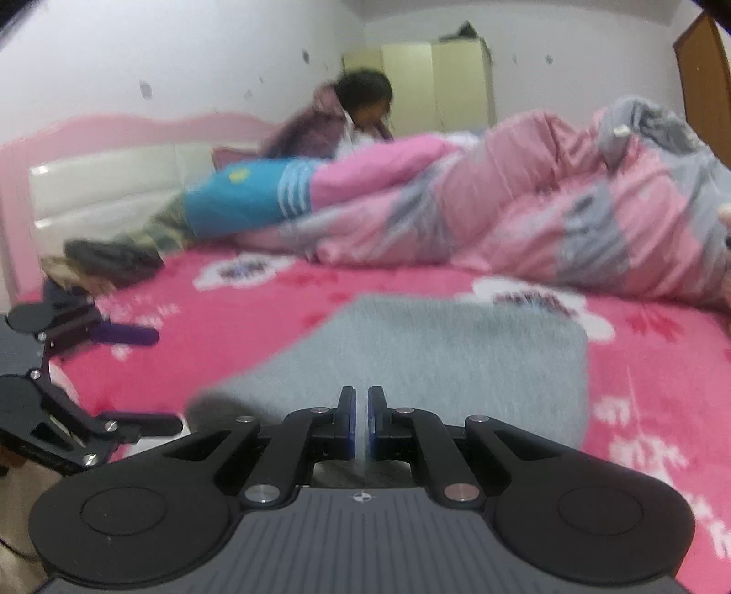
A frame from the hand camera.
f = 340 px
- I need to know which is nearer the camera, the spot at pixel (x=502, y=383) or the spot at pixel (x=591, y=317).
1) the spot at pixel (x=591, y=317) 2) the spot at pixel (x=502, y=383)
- 2
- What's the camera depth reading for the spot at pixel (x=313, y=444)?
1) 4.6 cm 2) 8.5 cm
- 2
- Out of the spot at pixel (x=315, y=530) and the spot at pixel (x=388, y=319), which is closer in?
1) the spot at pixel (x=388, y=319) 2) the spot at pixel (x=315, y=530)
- 2
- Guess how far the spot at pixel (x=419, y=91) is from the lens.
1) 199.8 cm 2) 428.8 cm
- 1
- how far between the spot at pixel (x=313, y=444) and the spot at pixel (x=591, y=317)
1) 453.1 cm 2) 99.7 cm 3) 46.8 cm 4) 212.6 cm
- 3
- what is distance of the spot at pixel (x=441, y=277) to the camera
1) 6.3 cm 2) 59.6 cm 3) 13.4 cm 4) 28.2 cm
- 2
